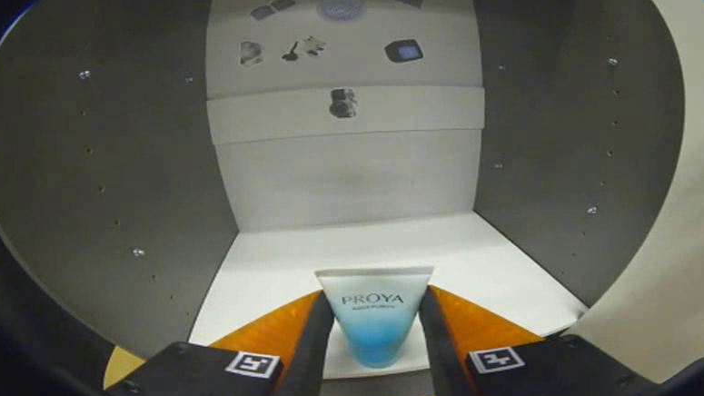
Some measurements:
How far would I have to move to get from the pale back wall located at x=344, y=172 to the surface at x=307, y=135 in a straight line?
8.0 cm
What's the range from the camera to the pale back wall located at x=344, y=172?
42.4 cm
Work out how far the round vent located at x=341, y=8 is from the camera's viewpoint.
32.4 cm
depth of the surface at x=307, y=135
39.3 cm
